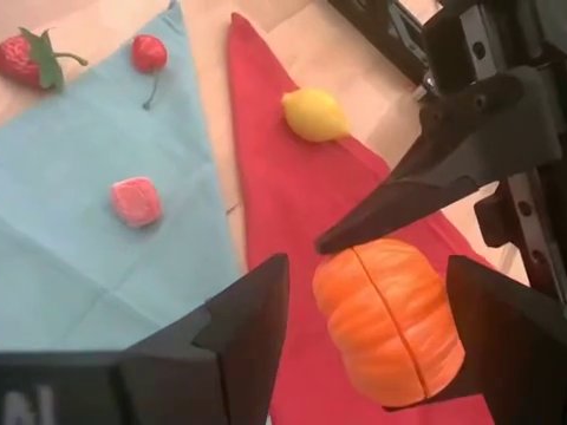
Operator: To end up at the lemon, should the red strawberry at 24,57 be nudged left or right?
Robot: Right
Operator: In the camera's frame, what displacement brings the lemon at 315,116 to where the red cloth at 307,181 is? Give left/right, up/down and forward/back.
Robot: Left by 0.7 centimeters, then down by 5.3 centimeters, then forward by 0.5 centimeters
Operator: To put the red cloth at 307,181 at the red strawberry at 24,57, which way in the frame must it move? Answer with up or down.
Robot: Up
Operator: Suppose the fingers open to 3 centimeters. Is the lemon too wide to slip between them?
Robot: Yes
